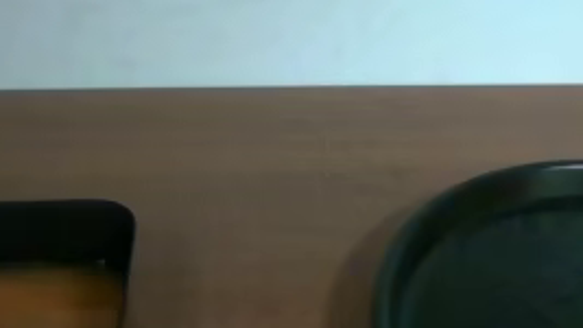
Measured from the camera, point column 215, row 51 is 0.616 metres away.
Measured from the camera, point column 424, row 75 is 0.653 metres away.
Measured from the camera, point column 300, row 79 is 0.639 metres away.
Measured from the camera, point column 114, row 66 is 0.610 metres away.
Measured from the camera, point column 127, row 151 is 0.518 metres away.
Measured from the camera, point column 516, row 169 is 0.473 metres away.
